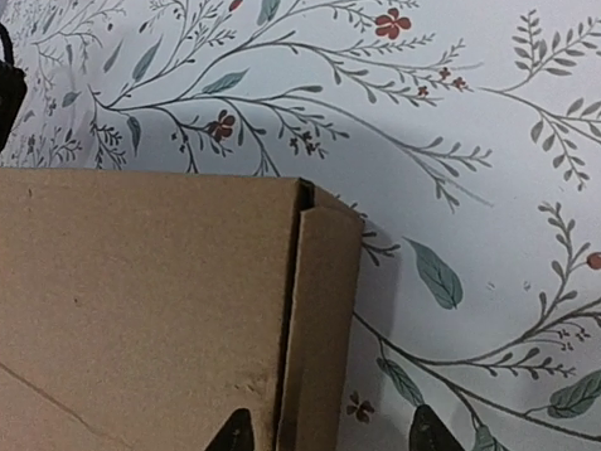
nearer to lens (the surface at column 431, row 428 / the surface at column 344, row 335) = The surface at column 431, row 428
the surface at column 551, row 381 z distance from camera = 10.9 centimetres
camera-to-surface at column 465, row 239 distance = 12.9 centimetres
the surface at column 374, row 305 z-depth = 14.4 centimetres
